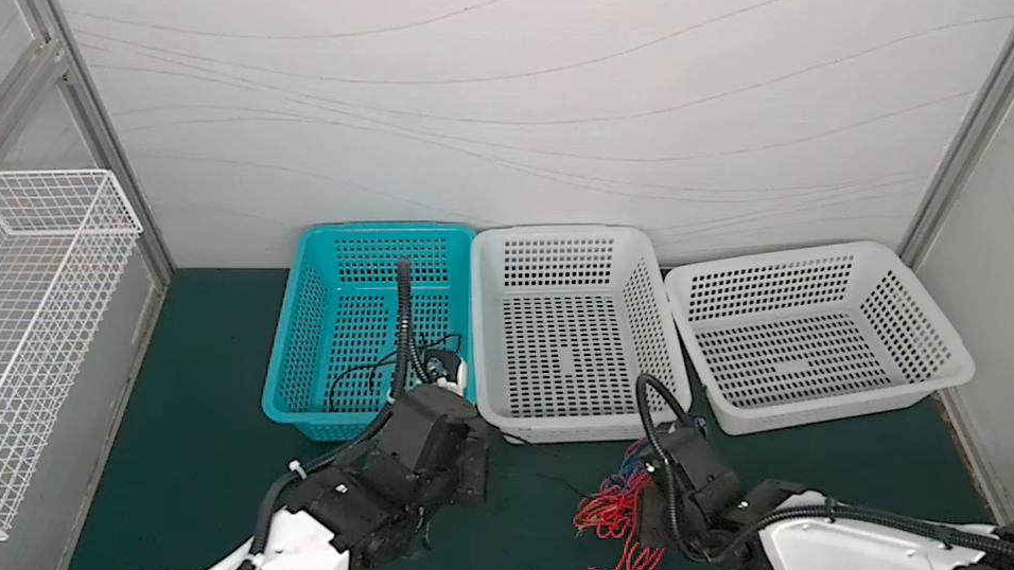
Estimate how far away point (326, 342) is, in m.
1.140
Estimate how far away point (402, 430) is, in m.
0.614
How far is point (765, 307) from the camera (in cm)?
108.2
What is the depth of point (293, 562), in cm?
53.2
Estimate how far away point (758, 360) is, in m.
1.045
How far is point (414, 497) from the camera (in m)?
0.616
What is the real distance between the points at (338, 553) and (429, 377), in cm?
20.8
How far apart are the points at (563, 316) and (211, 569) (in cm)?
45.8
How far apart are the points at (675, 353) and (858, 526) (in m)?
0.450
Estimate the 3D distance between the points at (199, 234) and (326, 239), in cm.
21.8
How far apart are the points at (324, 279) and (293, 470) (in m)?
0.613
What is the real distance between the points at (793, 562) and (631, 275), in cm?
60.0
